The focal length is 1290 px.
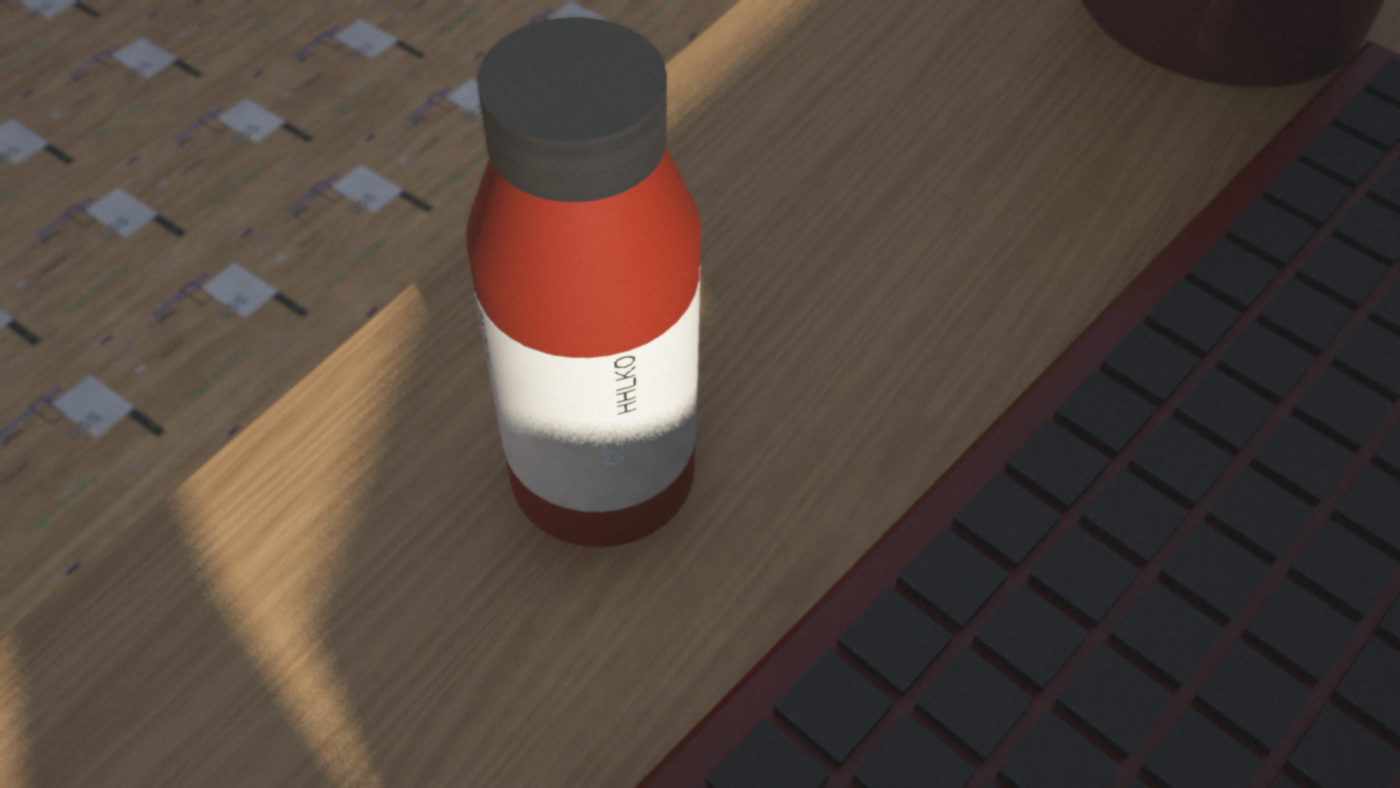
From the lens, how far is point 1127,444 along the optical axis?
0.28m

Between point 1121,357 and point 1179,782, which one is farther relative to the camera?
point 1121,357

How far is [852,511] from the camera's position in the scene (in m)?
0.29

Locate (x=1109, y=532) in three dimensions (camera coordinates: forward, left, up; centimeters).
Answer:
(26.7, -8.5, -2.9)

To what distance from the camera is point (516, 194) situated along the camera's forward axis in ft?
0.69

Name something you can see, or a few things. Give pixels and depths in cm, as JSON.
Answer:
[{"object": "bottle", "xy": [587, 280], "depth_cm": 21.6}]

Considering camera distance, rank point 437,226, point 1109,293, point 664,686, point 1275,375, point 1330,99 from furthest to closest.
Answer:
1. point 437,226
2. point 1330,99
3. point 1109,293
4. point 1275,375
5. point 664,686

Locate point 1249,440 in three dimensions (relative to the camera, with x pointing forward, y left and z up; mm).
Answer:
(285, -121, -10)

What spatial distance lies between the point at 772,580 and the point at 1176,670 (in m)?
0.08

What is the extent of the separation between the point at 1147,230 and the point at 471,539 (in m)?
0.19

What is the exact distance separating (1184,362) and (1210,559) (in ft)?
0.17

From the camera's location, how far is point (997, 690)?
246 mm

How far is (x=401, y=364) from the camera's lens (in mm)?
311

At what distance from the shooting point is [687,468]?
0.28 m

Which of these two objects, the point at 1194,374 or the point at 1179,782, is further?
the point at 1194,374

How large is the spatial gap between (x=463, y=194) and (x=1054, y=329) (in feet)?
3.89

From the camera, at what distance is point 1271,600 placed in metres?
0.26

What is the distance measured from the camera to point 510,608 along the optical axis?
273 millimetres
